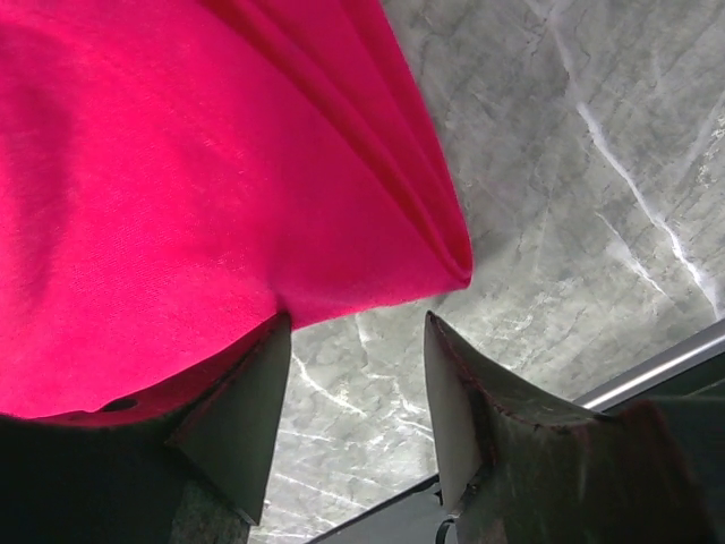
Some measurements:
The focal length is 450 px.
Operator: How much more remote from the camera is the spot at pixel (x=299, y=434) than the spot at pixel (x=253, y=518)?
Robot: Just about 12.1cm.
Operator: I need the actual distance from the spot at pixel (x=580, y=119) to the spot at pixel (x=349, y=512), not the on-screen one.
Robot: About 31.5cm.
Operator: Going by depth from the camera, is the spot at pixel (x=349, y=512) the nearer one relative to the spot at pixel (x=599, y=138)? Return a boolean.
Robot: False
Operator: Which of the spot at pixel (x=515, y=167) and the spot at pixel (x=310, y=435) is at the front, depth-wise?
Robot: Going with the spot at pixel (x=515, y=167).
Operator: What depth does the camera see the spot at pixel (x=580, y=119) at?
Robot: It's about 10.3cm away.
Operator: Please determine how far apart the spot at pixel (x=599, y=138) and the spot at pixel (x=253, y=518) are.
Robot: They're about 12.3cm apart.
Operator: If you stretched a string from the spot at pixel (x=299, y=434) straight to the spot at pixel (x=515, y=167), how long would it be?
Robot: About 17.3cm.
